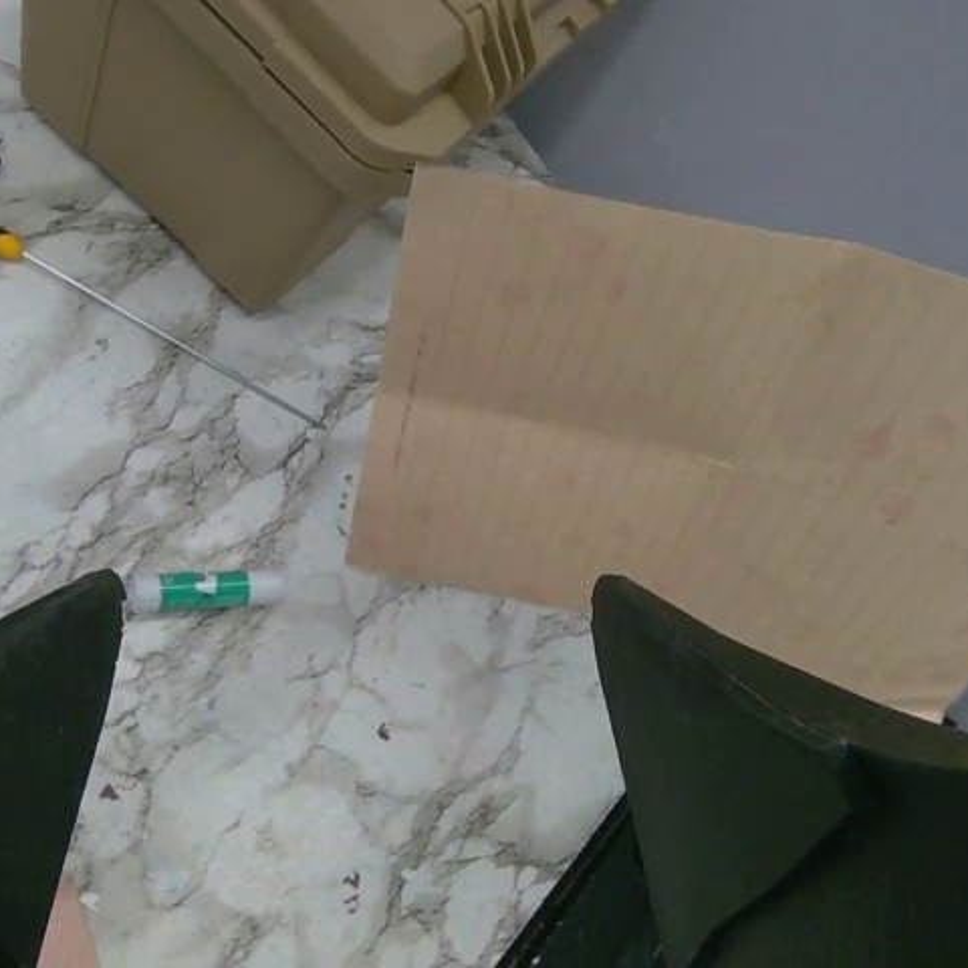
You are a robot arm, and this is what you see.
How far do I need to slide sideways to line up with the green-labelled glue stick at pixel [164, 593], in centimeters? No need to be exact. 11 to the left
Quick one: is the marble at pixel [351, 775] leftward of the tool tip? Yes.
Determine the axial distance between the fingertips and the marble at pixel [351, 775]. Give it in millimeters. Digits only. 80
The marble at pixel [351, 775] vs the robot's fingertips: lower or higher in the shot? Lower.
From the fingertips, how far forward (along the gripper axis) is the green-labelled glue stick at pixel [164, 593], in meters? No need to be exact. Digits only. 0.14
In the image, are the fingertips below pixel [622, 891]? No.
